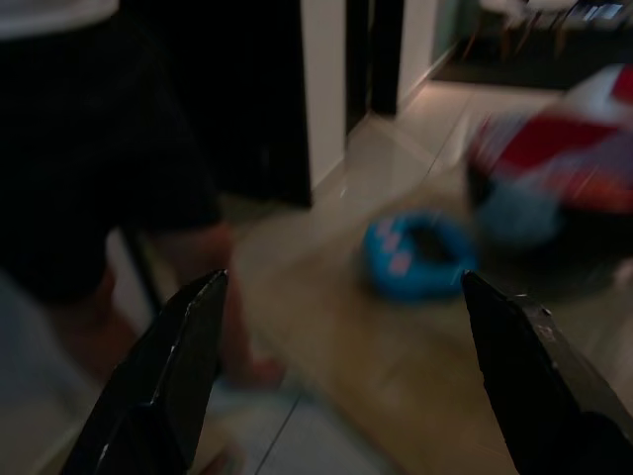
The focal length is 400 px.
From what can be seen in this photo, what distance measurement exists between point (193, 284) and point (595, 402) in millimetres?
82

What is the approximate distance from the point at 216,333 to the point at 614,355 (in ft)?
0.92

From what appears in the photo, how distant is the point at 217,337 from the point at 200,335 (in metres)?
0.01

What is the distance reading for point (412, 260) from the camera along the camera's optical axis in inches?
12.88

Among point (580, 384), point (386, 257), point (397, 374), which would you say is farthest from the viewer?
point (386, 257)

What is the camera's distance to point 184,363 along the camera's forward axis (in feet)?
0.25

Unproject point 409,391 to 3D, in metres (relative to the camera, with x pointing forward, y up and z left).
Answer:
(0.246, -0.096, -0.055)

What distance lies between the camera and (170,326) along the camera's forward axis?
7.9 centimetres

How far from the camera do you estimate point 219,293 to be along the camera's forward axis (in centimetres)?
10.3

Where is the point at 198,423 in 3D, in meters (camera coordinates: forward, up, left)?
(0.083, -0.039, 0.025)

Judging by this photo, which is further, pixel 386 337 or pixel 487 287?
pixel 386 337

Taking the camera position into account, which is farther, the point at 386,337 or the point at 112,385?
the point at 386,337

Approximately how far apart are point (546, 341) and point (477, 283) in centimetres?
2.7

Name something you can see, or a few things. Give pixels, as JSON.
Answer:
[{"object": "red-and-white bowl", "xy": [555, 158]}]

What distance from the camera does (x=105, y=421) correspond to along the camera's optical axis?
0.06m

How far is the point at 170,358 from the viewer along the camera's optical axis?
2.83 inches

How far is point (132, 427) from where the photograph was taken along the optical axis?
2.53 inches

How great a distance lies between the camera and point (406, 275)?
12.31 inches
